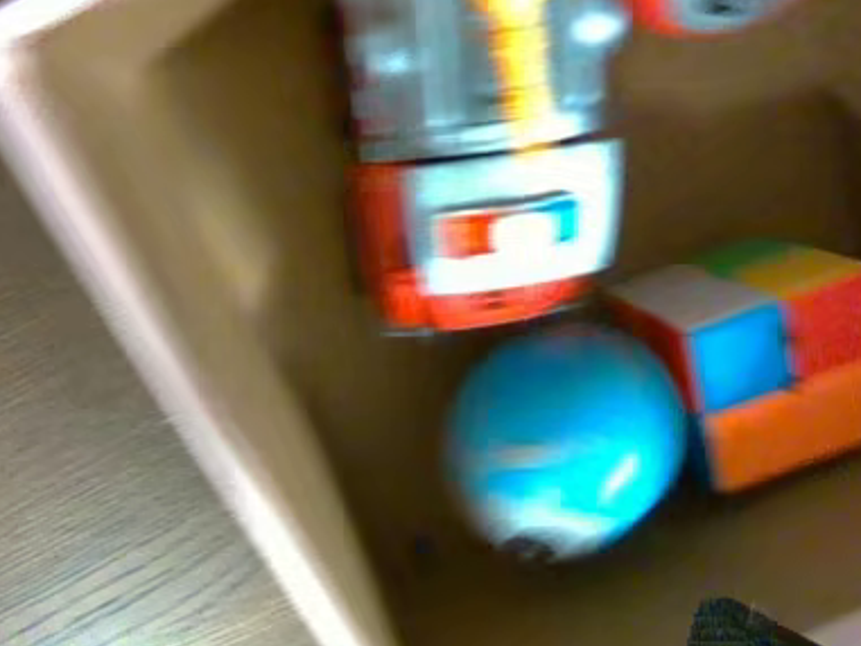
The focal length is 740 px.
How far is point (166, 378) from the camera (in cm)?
13.1
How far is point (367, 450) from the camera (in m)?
0.246
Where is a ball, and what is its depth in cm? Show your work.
Position in the image: (566, 418)
Endpoints: (460, 484), (677, 395)
Size in pixels = sqrt((677 - 460)^2 + (484 - 395)^2) = 235 px
True size: about 6.2 cm
Depth = focal length * true size / size in pixels = 740 * 6.2 / 235 = 19.5 cm
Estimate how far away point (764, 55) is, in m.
0.212
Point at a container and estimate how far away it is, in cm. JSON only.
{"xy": [848, 129], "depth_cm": 21.2}
